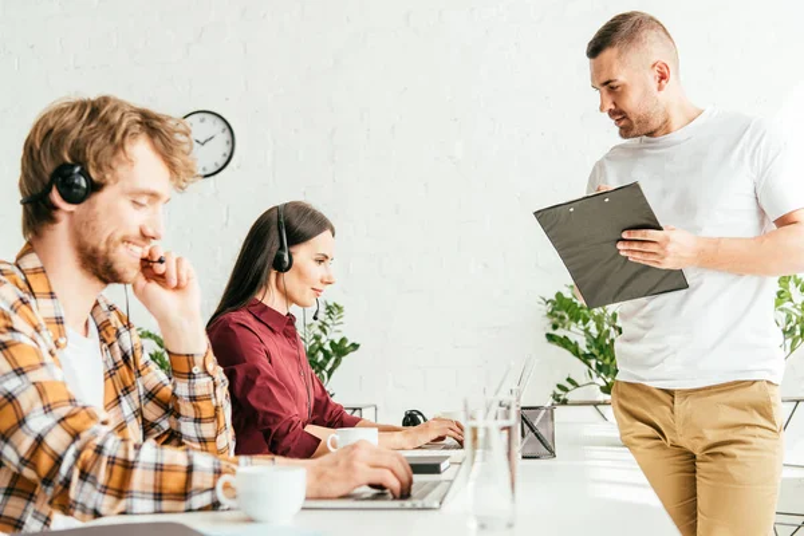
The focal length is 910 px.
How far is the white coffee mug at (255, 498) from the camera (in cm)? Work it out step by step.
Edge pixels: (216, 494), (305, 494)
Actual size ~ 9.9 cm
Apparent size = 305 - 216 = 89 px
Depth = focal length * actual size / apparent size = 910 * 9.9 / 89 = 101.2 cm
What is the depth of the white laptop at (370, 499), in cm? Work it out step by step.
Edge pixels: (302, 506), (460, 468)
Actual size ~ 20.3 cm
Apparent size = sqrt((460 - 302)**2 + (506 - 468)**2) = 163 px
Depth = focal length * actual size / apparent size = 910 * 20.3 / 163 = 113.3 cm
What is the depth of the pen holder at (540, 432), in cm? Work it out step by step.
Edge pixels: (537, 406), (538, 458)
Actual size ~ 9.7 cm
Apparent size = sqrt((538 - 537)**2 + (458 - 406)**2) = 52 px
Depth = focal length * actual size / apparent size = 910 * 9.7 / 52 = 169.8 cm
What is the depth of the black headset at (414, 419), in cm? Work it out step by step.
Edge pixels: (402, 420), (427, 419)
Actual size ~ 6.6 cm
Apparent size = sqrt((427 - 402)**2 + (420 - 419)**2) = 25 px
Depth = focal length * actual size / apparent size = 910 * 6.6 / 25 = 240.2 cm
